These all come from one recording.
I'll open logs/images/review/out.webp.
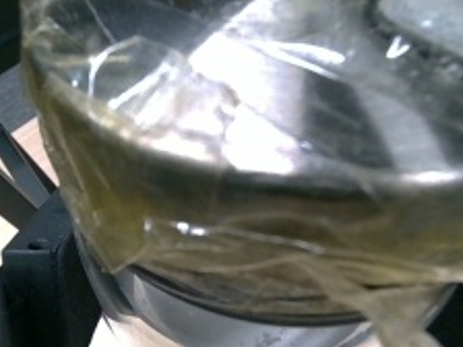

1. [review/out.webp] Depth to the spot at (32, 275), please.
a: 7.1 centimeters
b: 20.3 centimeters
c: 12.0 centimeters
a: 7.1 centimeters
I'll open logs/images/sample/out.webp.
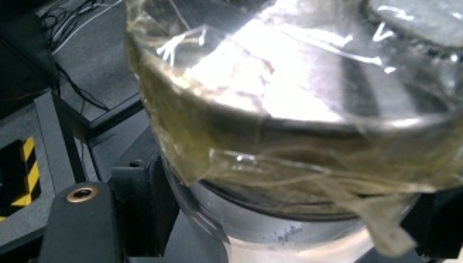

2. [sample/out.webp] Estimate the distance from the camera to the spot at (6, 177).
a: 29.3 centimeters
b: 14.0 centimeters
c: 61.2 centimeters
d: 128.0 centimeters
d: 128.0 centimeters
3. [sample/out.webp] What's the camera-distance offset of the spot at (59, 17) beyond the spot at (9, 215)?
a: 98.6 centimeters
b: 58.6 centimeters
b: 58.6 centimeters
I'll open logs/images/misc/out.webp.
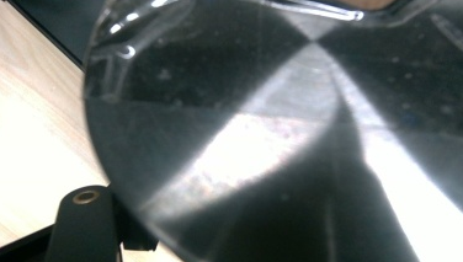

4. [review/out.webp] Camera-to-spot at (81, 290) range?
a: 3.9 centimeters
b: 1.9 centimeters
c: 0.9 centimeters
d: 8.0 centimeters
d: 8.0 centimeters
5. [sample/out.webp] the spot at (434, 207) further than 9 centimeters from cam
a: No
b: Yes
a: No
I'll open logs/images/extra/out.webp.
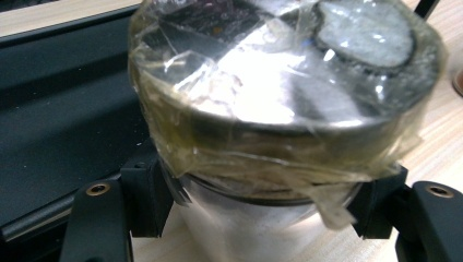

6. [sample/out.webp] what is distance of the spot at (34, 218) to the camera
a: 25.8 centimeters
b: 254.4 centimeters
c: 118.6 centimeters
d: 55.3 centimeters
c: 118.6 centimeters
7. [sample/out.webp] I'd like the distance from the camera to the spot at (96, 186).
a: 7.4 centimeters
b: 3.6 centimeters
a: 7.4 centimeters
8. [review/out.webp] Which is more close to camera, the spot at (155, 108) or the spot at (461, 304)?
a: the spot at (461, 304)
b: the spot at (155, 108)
b: the spot at (155, 108)
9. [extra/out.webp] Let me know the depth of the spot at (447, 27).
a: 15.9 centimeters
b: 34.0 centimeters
b: 34.0 centimeters
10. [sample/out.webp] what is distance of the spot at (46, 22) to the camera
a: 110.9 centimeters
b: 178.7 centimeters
b: 178.7 centimeters
